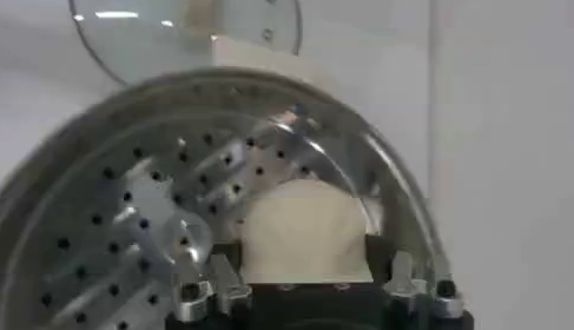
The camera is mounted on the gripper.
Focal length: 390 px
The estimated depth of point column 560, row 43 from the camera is 42.3 cm.
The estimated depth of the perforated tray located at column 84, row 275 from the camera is 25.6 cm.
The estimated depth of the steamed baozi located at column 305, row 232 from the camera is 19.3 cm.
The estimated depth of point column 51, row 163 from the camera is 21.1 cm.
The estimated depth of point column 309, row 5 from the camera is 55.3 cm.
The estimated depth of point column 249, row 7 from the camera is 51.6 cm.
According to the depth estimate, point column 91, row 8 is 44.4 cm from the camera.
